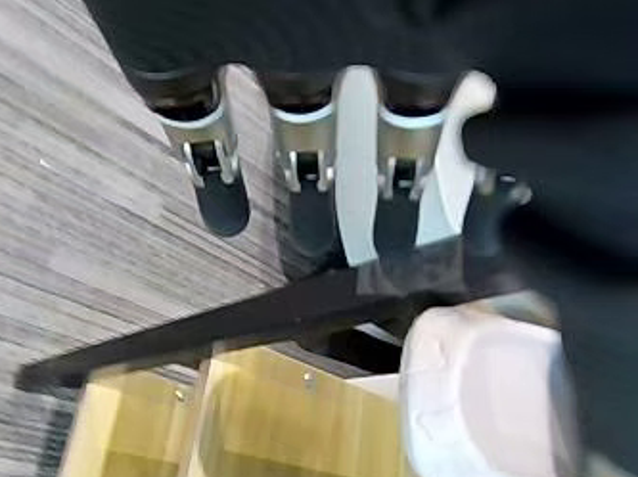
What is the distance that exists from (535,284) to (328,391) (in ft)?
1.242

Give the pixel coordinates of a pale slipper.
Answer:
(493,431)

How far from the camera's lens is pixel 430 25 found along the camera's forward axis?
0.066 metres

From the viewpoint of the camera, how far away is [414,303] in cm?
24.1

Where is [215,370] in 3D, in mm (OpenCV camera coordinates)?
(-65, 84, 378)

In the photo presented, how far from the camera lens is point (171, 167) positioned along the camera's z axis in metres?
0.727

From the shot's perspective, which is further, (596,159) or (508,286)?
(508,286)

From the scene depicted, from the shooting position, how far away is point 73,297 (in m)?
0.612

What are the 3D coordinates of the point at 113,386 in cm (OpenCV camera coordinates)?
(-17.3, 12.8, 52.5)

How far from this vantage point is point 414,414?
0.210 meters

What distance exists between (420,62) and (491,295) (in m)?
0.165

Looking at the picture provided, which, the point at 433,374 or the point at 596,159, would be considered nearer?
the point at 596,159

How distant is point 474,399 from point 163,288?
1.683 feet

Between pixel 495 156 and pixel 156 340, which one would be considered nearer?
pixel 495 156

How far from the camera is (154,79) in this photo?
0.093 meters

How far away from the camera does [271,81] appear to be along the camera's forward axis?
0.110 metres

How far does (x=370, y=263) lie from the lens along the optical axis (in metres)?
0.262

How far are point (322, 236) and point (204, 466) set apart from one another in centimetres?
24.6
